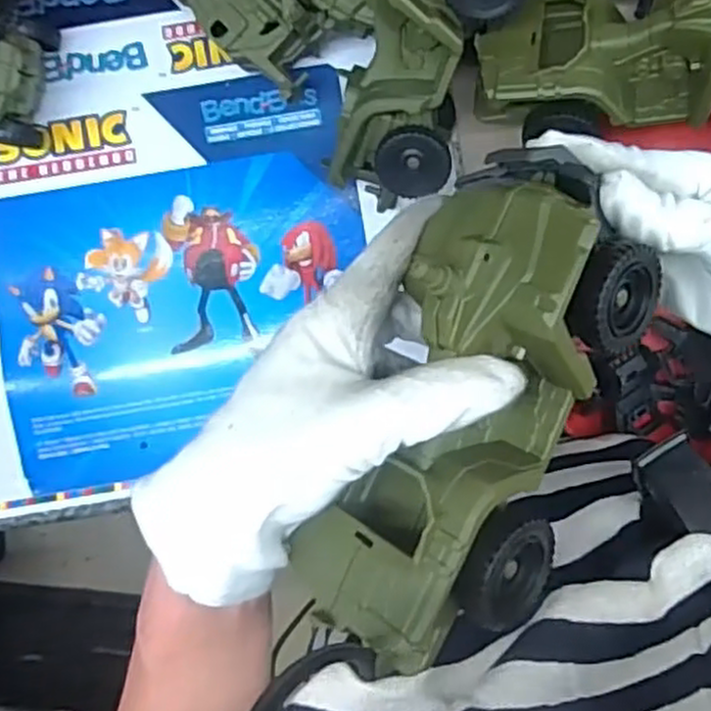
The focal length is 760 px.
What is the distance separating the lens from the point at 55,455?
559 millimetres

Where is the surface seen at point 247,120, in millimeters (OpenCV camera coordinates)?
(-72, -162, 527)

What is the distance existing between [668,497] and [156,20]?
1.478 ft

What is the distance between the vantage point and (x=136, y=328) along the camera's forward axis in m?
0.54

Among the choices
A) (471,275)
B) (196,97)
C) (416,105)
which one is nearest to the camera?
(471,275)

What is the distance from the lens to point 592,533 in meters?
0.35

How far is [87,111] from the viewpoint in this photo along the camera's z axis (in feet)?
1.78

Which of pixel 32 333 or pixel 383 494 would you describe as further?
pixel 32 333

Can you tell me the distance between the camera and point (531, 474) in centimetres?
27.4

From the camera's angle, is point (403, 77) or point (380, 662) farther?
point (403, 77)

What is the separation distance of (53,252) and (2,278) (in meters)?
0.04

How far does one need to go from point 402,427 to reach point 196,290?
1.016 feet

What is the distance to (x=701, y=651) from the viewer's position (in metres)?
0.25

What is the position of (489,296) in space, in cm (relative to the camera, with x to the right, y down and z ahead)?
(4.9, -2.2, 26.9)

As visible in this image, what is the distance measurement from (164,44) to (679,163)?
37.6 cm

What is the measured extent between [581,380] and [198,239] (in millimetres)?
334

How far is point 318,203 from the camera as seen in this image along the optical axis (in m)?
0.53

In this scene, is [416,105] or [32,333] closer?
[416,105]

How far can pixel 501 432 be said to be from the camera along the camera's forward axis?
0.977 feet

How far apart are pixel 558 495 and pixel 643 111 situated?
21.9 cm

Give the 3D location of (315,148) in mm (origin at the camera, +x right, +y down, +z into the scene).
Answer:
(-26, -144, 524)

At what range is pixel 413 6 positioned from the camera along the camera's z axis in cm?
37.8

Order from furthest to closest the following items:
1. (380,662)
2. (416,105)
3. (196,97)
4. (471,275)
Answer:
(196,97) → (416,105) → (380,662) → (471,275)
